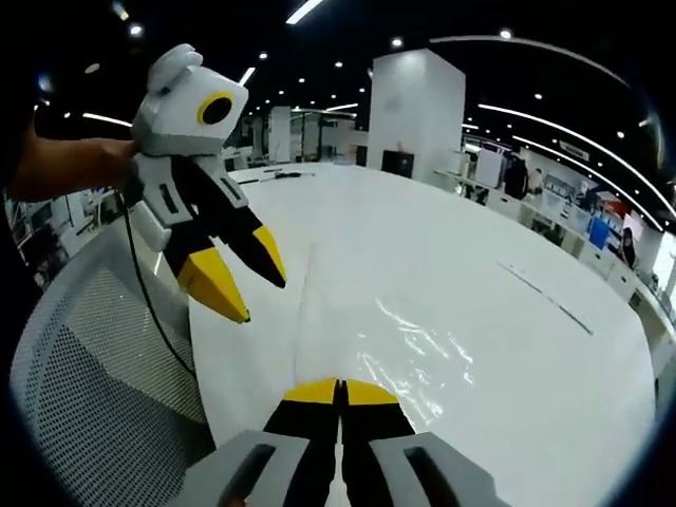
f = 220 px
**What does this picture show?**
It shows a wide-angle view over a large white table in a bright indoor workspace, with yellow-tipped grippers in the foreground.

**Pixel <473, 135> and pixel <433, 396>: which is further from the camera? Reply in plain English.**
The more distant is pixel <473, 135>.

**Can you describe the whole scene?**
A large, shiny white surface fills the middle of the view, with one yellow-tipped gripper at the bottom and another held by a person's arm on the left. A grey mesh chair back sits beside the table. Behind it is an open room with a white pillar, counters, a few people and a dark ceiling dotted with lights.

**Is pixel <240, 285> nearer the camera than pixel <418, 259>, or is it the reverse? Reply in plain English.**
Pixel <240, 285> is nearer.

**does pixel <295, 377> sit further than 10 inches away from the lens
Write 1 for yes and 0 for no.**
0

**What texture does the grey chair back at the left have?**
It has a mesh texture full of small holes.

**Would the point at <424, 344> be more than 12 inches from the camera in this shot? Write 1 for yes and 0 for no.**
0

